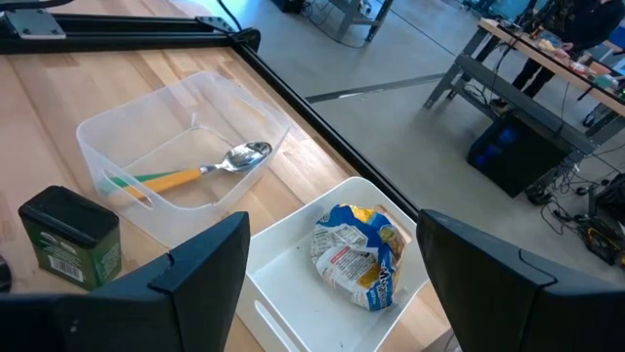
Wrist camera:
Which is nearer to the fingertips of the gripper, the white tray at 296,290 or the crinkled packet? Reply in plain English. Weighing the white tray against the crinkled packet, the one closer to the hand is the crinkled packet.
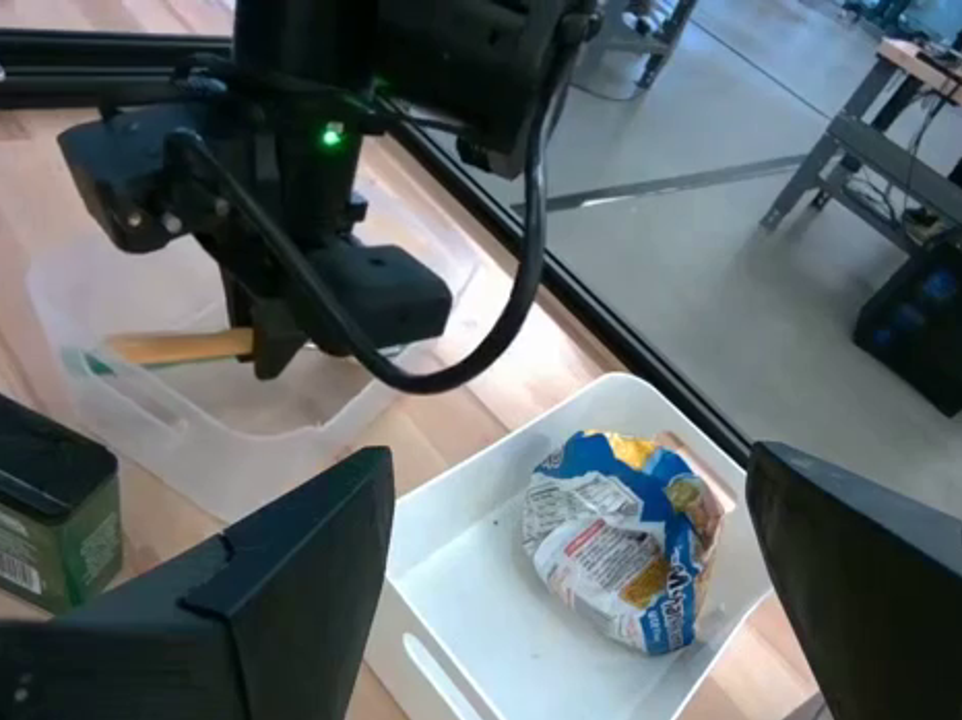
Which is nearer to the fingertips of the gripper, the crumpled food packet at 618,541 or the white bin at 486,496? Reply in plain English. Weighing the crumpled food packet at 618,541 against the white bin at 486,496, the one closer to the hand is the crumpled food packet.
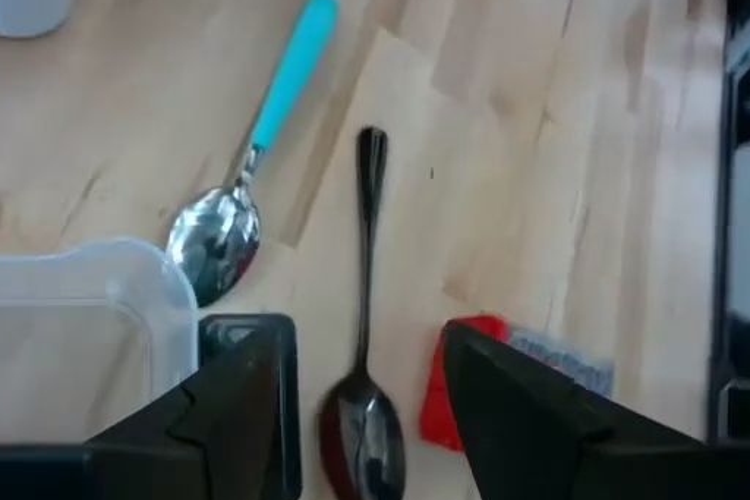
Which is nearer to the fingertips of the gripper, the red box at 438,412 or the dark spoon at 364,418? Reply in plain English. Weighing the red box at 438,412 against the dark spoon at 364,418, the one closer to the hand is the dark spoon.
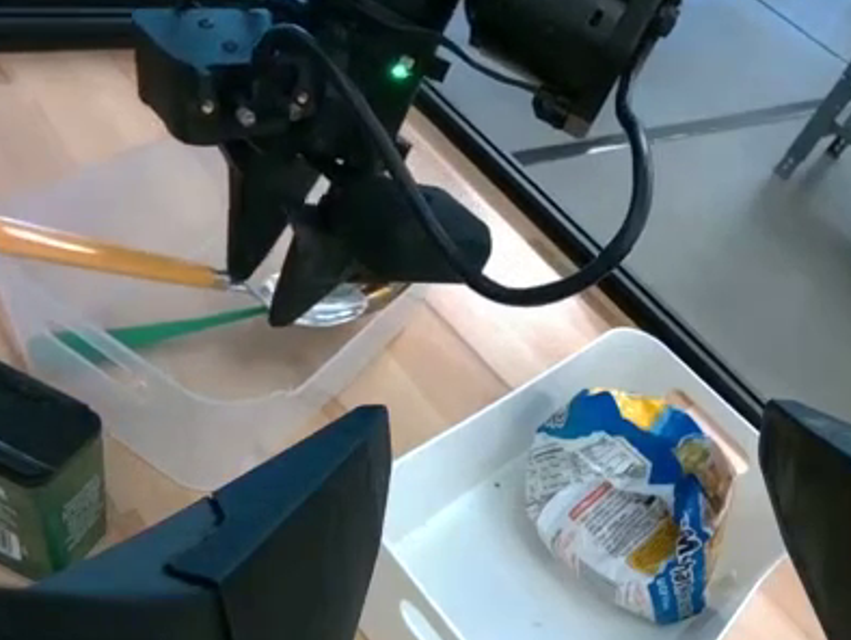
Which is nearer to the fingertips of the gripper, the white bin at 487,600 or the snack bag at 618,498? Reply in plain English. Weighing the white bin at 487,600 against the snack bag at 618,498, the one closer to the hand is the snack bag.
